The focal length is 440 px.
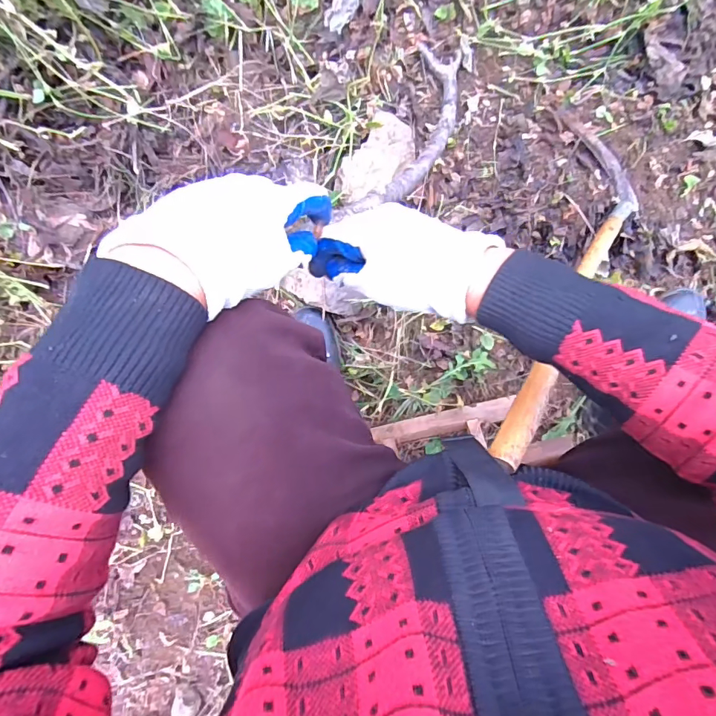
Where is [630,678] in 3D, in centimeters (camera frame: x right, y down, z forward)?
(10.2, 12.1, 16.5)

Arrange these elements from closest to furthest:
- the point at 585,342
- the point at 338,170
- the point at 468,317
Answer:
the point at 585,342 → the point at 468,317 → the point at 338,170

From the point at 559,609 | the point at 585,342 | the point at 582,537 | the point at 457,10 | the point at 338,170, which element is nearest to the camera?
the point at 559,609

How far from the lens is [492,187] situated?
0.70 meters

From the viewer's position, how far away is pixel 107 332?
217mm

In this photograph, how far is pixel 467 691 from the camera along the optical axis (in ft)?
0.57

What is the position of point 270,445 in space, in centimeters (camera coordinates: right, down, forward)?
(-5.7, 5.7, 28.6)

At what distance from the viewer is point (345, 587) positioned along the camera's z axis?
9.14 inches

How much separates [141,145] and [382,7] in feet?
1.48

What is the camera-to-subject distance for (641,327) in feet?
0.86

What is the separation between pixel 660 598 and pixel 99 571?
0.27 metres

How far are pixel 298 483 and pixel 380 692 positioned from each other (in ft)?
0.49

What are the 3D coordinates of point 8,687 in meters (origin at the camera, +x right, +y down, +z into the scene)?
(-0.141, 0.133, 0.178)

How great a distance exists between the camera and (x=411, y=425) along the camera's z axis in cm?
73.3

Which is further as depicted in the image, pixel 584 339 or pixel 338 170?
pixel 338 170

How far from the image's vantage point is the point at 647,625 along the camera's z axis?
0.18 metres

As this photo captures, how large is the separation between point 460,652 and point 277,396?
170 mm

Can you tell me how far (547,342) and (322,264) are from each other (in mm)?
195

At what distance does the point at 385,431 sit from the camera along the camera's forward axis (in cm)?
73.7

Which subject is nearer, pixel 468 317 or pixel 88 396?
pixel 88 396

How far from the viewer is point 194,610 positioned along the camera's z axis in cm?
80.5

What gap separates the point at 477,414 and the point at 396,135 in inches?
17.64

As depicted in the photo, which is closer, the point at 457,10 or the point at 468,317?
the point at 468,317
